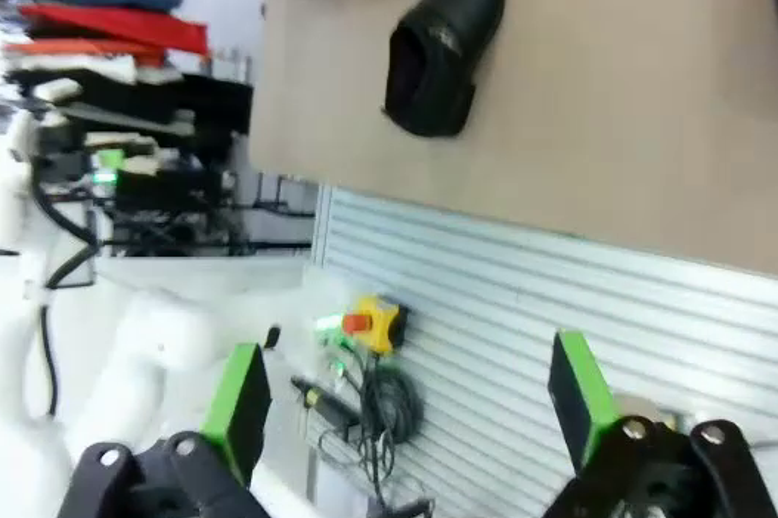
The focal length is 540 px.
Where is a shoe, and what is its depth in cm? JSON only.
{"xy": [440, 39], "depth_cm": 56.9}
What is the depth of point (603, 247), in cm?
64.5
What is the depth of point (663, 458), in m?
0.10
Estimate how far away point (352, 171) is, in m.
0.80
